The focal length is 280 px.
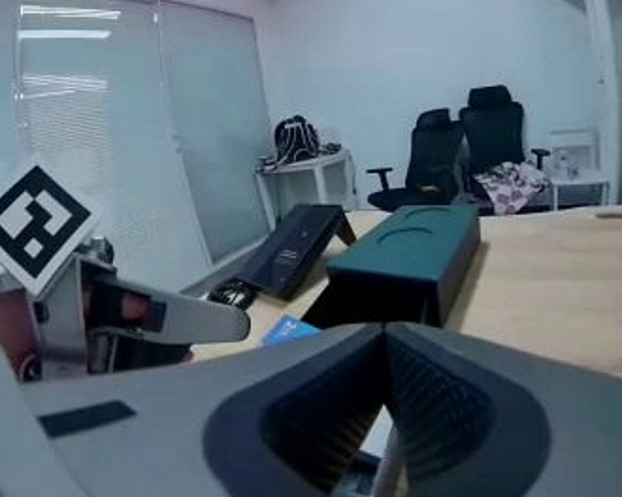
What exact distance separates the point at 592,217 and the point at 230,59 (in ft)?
10.449

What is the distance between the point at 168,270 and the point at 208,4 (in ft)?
8.161

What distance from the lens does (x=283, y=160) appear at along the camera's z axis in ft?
8.570

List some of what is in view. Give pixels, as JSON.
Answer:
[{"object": "package", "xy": [281, 328]}]

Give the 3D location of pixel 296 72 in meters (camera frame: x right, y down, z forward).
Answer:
(-0.236, -1.878, 2.758)

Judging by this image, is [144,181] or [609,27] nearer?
[609,27]

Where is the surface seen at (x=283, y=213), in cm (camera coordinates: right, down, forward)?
(-30.9, -38.1, 322.1)

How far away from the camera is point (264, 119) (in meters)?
2.989

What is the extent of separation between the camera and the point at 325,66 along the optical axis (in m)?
2.532

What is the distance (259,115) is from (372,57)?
1.366m

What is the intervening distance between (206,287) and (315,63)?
240.5 cm

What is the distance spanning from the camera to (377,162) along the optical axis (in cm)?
262.7

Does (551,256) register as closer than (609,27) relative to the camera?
Yes

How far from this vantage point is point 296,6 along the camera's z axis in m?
2.436

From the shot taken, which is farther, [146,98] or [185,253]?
[185,253]

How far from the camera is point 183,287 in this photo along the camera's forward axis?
8.469 feet

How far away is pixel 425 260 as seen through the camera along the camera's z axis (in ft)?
1.018

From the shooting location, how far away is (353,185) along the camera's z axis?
9.442 ft
